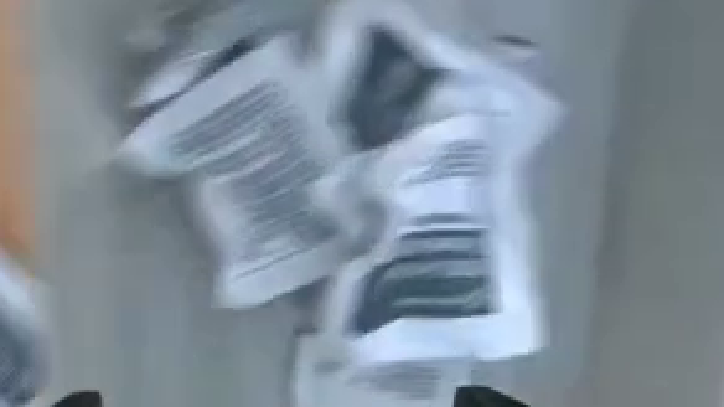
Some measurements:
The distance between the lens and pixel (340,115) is 20.4 centimetres.
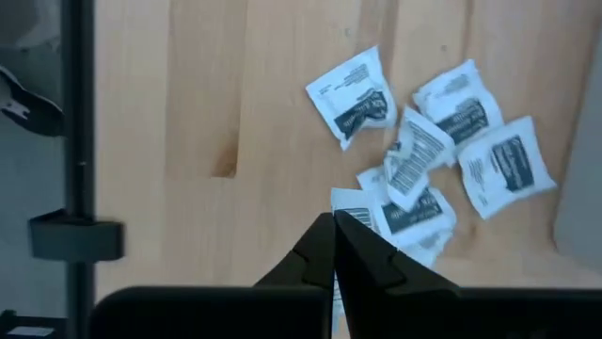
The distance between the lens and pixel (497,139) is 19.7 centimetres.
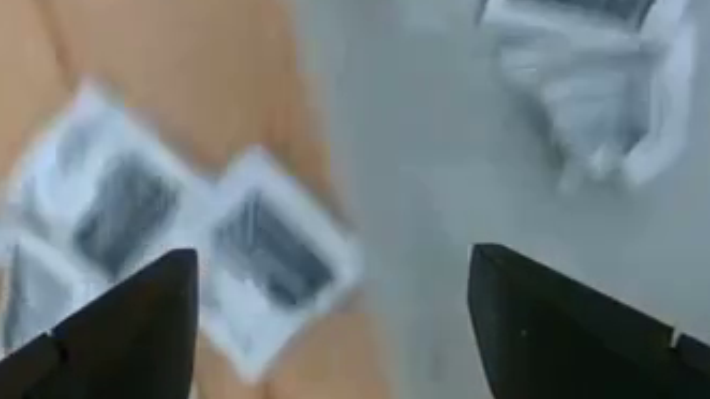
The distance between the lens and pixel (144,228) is 20.4 centimetres.
